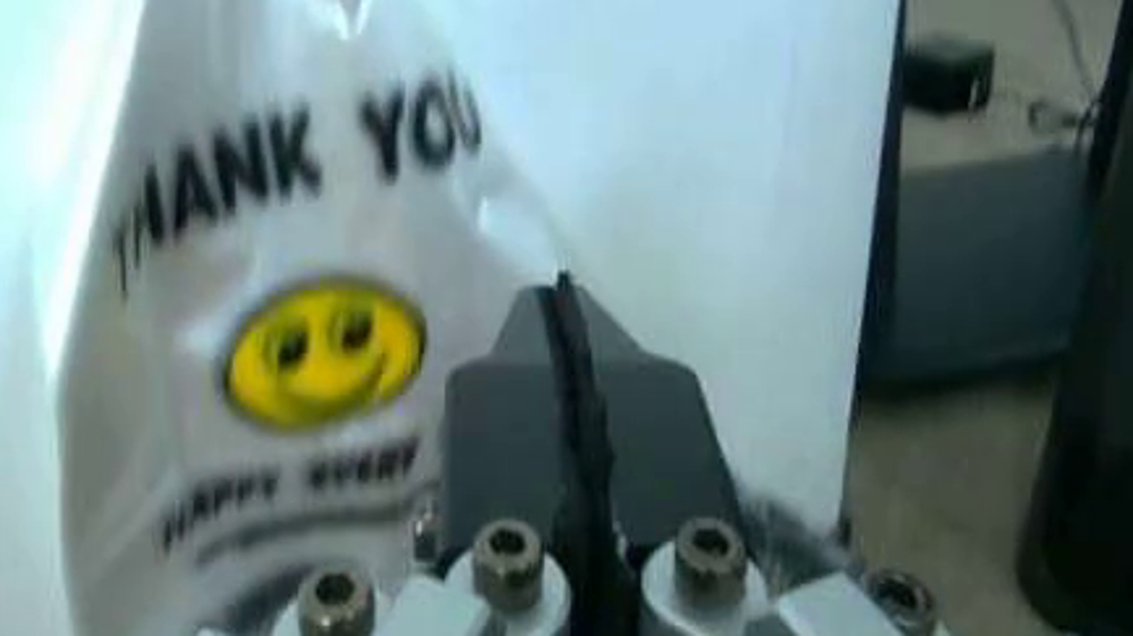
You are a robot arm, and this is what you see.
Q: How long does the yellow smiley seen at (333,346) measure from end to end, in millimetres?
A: 103
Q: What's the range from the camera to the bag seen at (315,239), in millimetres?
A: 453
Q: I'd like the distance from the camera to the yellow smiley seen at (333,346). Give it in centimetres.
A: 46.7
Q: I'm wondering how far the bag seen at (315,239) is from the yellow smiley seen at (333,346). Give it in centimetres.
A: 4.6
